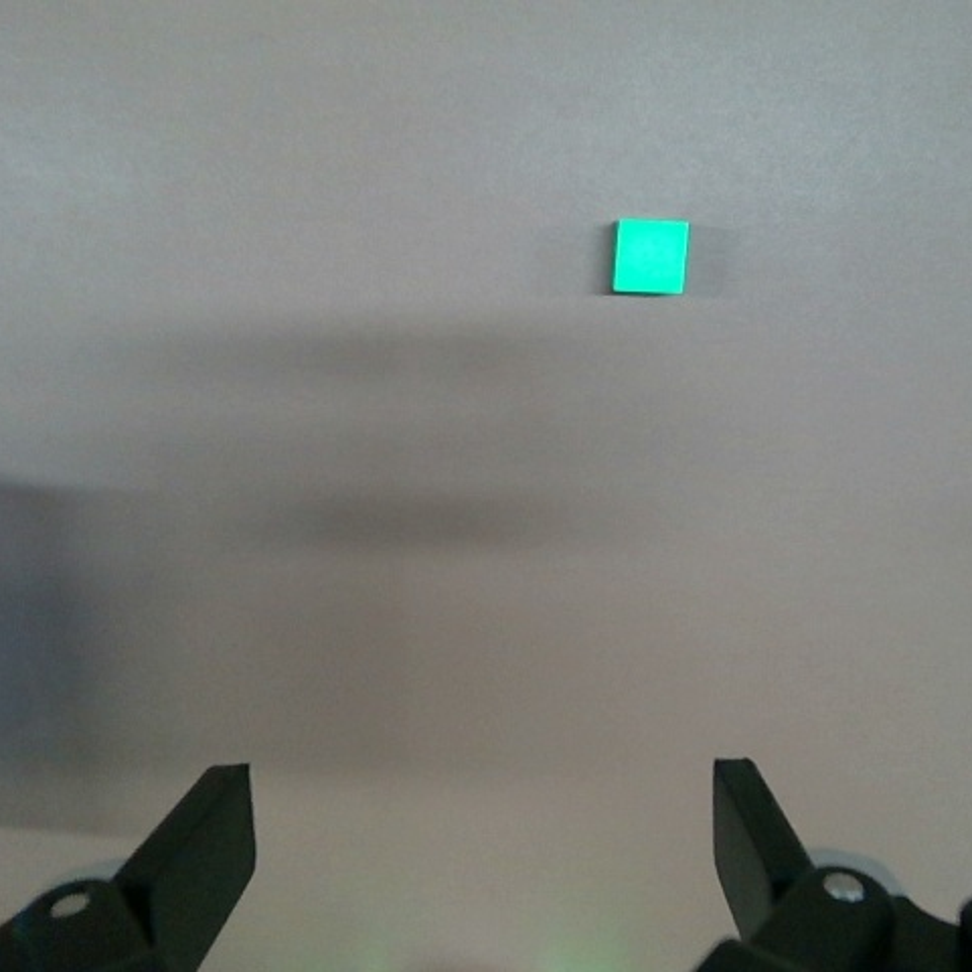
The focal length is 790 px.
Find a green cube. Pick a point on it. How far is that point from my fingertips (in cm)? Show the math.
Where the fingertips would meet: at (484, 774), depth: about 16.4 cm
Green cube: at (649, 244), depth: about 39.9 cm
Ahead = object depth - fingertip depth = 39.9 - 16.4 = 23.5 cm
Right of the fingertips: about 6.9 cm
Down from the fingertips: about -18.5 cm
Straight-line distance = sqrt(ahead^2 + right^2 + down^2) = sqrt(23.5^2 + 6.9^2 + (-18.5)^2) = 30.7 cm
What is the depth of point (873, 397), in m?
0.442
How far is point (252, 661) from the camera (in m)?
0.519
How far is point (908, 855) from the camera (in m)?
0.535
